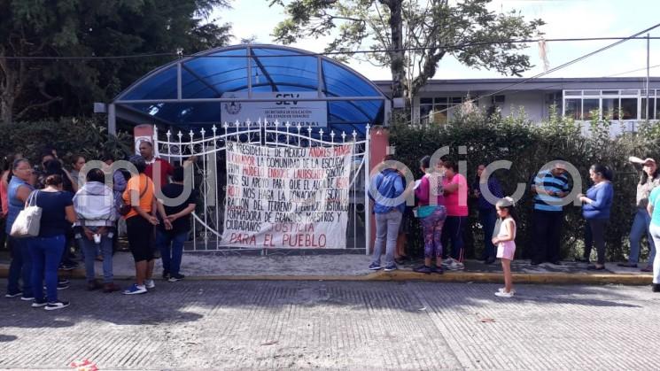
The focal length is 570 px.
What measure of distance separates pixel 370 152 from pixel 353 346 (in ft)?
14.7

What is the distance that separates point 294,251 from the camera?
9977 mm

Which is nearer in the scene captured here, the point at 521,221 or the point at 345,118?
the point at 521,221

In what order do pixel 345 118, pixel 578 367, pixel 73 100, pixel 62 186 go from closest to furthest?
pixel 578 367 → pixel 62 186 → pixel 73 100 → pixel 345 118

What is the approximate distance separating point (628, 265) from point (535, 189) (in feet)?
6.75

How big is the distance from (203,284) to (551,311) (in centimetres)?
468

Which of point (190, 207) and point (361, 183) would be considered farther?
point (361, 183)

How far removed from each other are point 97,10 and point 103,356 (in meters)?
8.93

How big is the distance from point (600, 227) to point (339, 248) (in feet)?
13.5

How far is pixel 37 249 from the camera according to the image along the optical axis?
263 inches

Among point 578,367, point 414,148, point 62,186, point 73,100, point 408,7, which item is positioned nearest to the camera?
point 578,367

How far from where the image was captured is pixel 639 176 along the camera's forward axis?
953 cm

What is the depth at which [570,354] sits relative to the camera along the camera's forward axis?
5312 mm

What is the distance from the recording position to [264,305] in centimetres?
705

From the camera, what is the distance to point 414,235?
963 cm

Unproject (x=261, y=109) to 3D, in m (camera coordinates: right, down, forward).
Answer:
(-1.66, -1.86, 13.86)

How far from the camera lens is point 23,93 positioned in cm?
1448

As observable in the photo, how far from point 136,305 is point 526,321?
4.59 meters

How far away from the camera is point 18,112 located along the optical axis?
48.4 feet

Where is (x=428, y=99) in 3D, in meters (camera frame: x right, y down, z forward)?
(4.88, -4.27, 28.22)

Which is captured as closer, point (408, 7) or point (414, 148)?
point (414, 148)

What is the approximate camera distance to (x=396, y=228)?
8.52 metres

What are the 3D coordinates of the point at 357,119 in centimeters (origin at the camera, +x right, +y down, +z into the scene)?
(84, -202, 1731)
